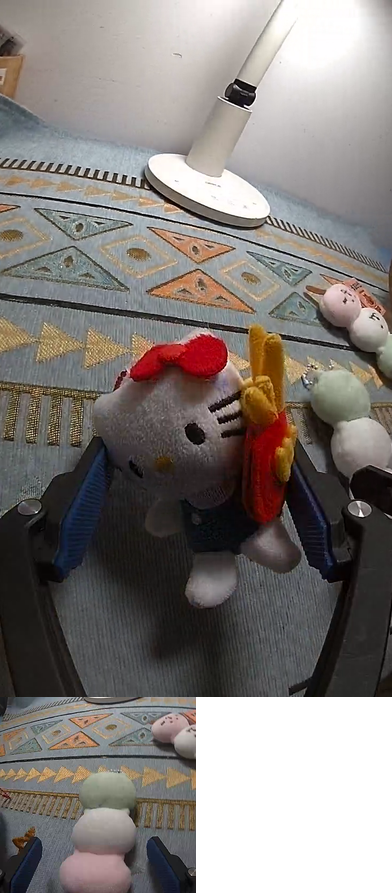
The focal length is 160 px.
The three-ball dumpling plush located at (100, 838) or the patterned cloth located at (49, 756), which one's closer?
the three-ball dumpling plush
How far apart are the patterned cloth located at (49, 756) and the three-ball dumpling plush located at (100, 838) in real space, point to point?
0.166 meters
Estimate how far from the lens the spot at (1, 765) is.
0.260 meters
